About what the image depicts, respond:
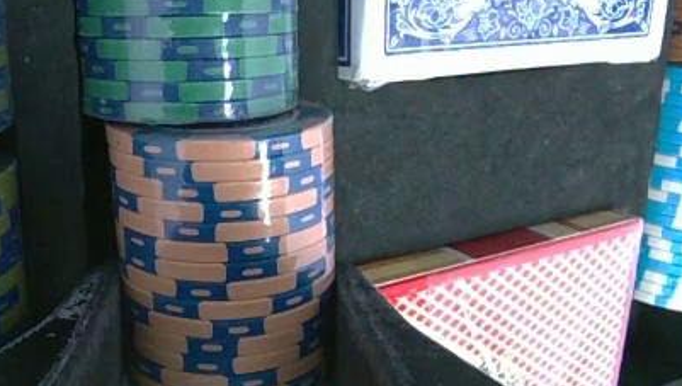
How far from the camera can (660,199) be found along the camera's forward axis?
0.703ft

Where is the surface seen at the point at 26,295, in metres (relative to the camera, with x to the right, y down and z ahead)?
(-0.054, 0.018, 0.120)

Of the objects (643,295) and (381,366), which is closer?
(381,366)

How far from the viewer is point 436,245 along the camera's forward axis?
0.577 feet

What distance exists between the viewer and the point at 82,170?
0.124m

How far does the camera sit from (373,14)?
141mm

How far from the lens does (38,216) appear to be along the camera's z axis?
122 mm

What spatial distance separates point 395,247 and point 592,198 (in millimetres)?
64

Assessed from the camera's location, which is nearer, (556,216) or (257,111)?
(257,111)

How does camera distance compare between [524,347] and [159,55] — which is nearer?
[159,55]

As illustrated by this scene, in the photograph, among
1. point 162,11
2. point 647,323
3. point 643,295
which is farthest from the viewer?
point 647,323

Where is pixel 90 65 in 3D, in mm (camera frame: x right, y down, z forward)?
(-41, -21, 116)

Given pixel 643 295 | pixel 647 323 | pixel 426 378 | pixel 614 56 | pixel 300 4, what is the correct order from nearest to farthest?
pixel 426 378, pixel 300 4, pixel 614 56, pixel 643 295, pixel 647 323

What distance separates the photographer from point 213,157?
0.115m

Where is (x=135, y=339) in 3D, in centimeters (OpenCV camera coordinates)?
(-3.7, 2.6, 12.7)

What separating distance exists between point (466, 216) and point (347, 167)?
1.49 inches

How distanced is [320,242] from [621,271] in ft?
0.350

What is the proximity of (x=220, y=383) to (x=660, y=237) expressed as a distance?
143mm

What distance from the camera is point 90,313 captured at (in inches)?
4.20

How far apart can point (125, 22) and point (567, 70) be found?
0.371 ft

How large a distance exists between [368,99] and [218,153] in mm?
48

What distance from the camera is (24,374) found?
0.271ft

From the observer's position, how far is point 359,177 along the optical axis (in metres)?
0.158
